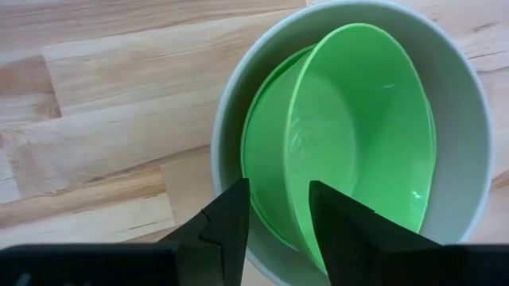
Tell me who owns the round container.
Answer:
Can't tell from the photo
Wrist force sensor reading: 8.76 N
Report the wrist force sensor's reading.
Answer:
The wrist force sensor reads 8.76 N.
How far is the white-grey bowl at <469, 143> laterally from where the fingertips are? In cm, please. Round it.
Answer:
right: 11 cm
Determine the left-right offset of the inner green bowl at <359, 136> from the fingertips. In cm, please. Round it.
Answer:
right: 6 cm
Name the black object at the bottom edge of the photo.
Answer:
The gripper's fingers
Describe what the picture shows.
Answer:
A black gripper is over a pale grey-white bowl with a bright green cup or bowl tilted inside it, on a light wooden surface.
